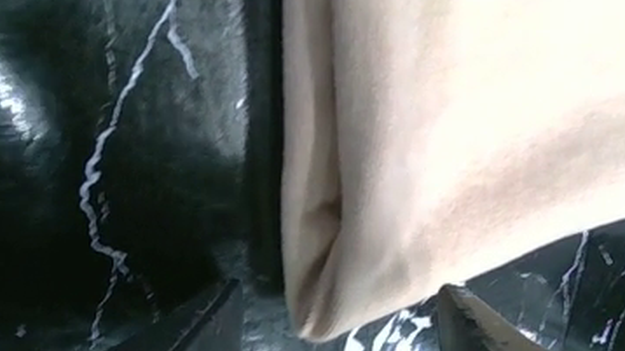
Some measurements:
What's the depth of the tan cloth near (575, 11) in this frame? Use centimeters. No need to be exact. -> Approximately 17 cm.
What's the lateral misalignment of the tan cloth relative to the jaws? Use centimeters. No need to be exact. -> Close to 6 cm right.
